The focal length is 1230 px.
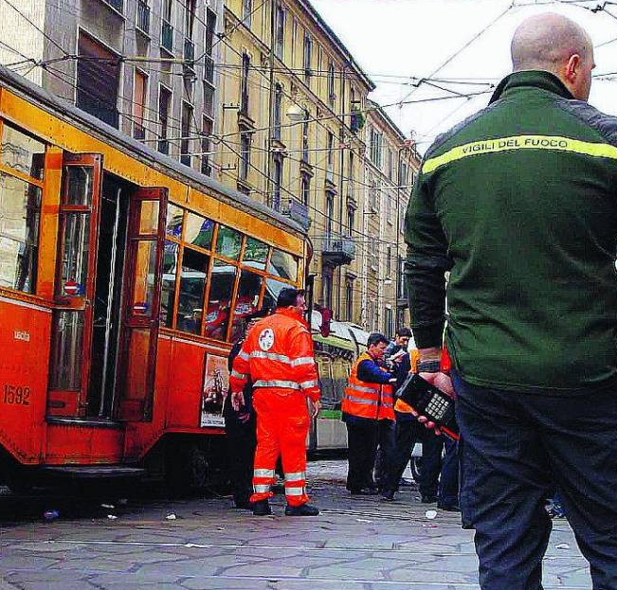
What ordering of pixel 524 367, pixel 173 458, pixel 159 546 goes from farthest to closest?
1. pixel 173 458
2. pixel 159 546
3. pixel 524 367

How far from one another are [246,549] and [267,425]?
2.63m

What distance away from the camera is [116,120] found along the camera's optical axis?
28.2m

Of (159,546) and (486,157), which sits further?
(159,546)

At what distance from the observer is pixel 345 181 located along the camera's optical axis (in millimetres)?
52769

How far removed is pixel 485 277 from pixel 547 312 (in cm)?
17

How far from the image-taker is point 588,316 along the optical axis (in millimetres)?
2834

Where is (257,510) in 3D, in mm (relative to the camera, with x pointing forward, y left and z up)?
(9944, 416, -1756)

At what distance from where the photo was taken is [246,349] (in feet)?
32.8

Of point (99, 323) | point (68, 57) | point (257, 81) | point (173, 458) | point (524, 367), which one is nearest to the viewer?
point (524, 367)

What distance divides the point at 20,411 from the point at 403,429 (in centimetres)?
455

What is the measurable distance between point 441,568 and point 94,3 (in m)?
22.0

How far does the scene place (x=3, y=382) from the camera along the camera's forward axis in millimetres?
8516

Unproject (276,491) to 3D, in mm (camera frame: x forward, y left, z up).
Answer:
(12823, 337, -2056)

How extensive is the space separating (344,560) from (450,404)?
142 inches

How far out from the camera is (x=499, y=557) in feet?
9.37

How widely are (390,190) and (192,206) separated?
160ft

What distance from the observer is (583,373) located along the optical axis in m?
2.79

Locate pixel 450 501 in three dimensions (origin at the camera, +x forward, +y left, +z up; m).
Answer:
(10.79, -1.26, -1.83)

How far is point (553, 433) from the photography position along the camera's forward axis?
2837 mm

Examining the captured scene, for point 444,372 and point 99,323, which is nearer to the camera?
point 444,372

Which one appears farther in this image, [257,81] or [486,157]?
[257,81]

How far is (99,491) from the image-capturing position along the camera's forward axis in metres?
12.0
